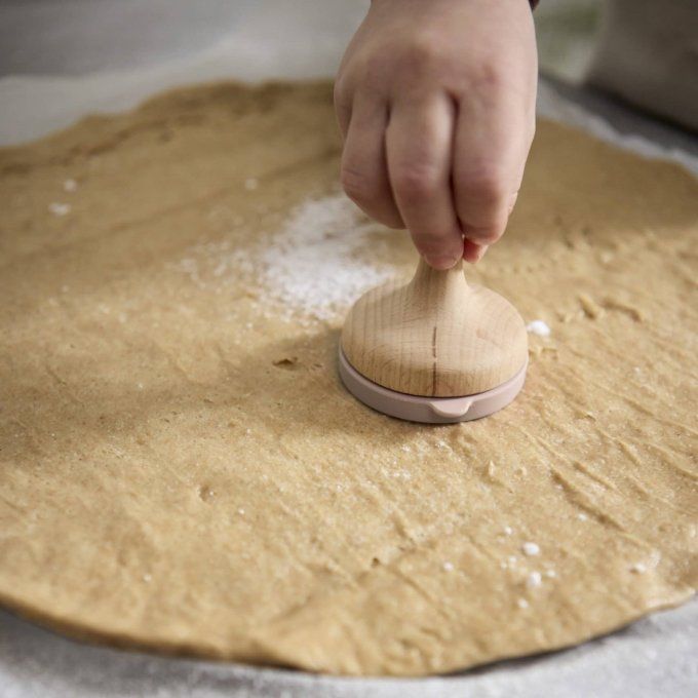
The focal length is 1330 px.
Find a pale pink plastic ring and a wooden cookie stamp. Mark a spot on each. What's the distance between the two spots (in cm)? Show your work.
Pale pink plastic ring: at (428, 404), depth: about 49.1 cm
Wooden cookie stamp: at (434, 348), depth: about 48.9 cm
Difference across the image: about 2.1 cm
Depth difference = 49.1 - 48.9 = 0.2 cm
Straight-line distance = sqrt(difference across the image^2 + depth difference^2) = sqrt(2.1^2 + 0.2^2) = 2.1 cm
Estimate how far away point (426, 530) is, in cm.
45.1
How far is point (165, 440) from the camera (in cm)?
48.6
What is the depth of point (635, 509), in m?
0.459
